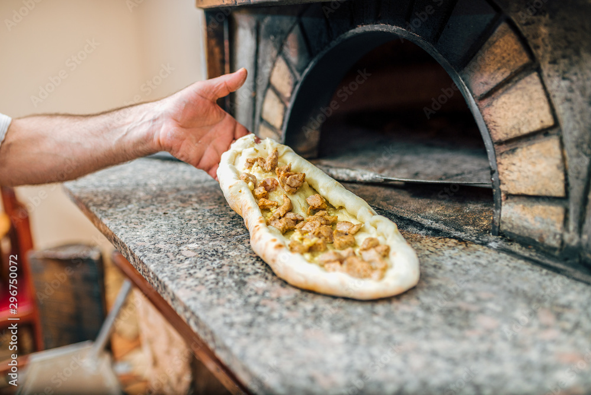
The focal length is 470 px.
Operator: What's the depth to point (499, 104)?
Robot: 0.614m
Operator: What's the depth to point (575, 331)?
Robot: 0.477m
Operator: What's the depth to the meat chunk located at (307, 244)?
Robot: 0.582m
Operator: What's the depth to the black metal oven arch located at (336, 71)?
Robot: 0.893m
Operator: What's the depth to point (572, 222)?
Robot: 0.570m
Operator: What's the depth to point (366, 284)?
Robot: 0.518m
